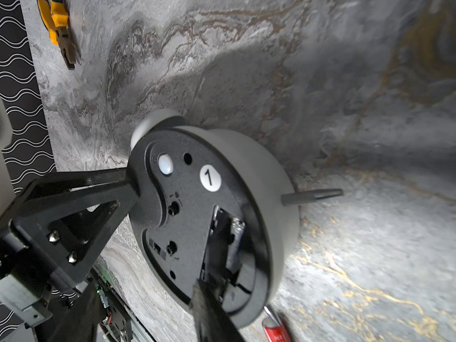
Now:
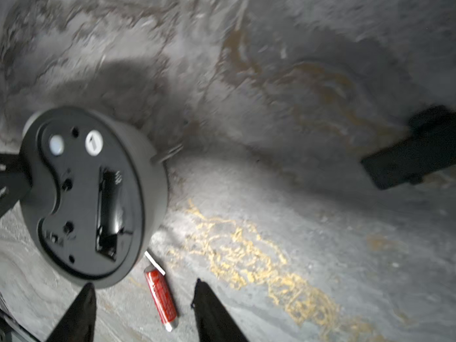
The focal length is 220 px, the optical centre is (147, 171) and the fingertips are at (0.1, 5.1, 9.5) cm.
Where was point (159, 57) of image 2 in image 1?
[277, 72]
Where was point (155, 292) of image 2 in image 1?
out of view
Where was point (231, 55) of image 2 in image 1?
[417, 56]
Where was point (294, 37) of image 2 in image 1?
out of view
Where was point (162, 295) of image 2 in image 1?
out of view
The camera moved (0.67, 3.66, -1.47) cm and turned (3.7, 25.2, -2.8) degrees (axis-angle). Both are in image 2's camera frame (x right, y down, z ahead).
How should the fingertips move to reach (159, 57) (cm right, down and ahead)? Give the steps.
Same point in image 1: (277, 72)
Lens distortion: small
Without the rotation = (277, 72) rotated by (-3.7, -25.2, 2.8) degrees = (170, 104)
Parallax in y = 104 − 57 = 47 px
Pixels from centre = 104 − 171 = -67 px
Depth = (focal length × move down − pixels from centre × move ahead) ÷ parallax = (220 × 3.66 − (-67) × (-1.47)) ÷ 47 = (805.2 − 98.49) ÷ 47 = 706.71 ÷ 47 = 15.0 cm
Right of the camera ≈ 0.8 cm
Down from the camera ≈ -7.3 cm
Offset = (right, down, depth) − fingertips = (0.8, -7.3, 15.0) − (0.1, 5.1, 9.5) = (0.7, -12.4, 5.5) cm
Would the fingertips close on that exact spot? no
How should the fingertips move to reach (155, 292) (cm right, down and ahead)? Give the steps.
Same point in image 1: out of view, so can't triangulate
Depth ≈ 17.8 cm
Right of the camera ≈ 0.6 cm
Down from the camera ≈ 9.2 cm
Offset = (right, down, depth) − fingertips = (0.6, 9.2, 17.8) − (0.1, 5.1, 9.5) = (0.5, 4.1, 8.3) cm
Would the fingertips close on that exact spot? no
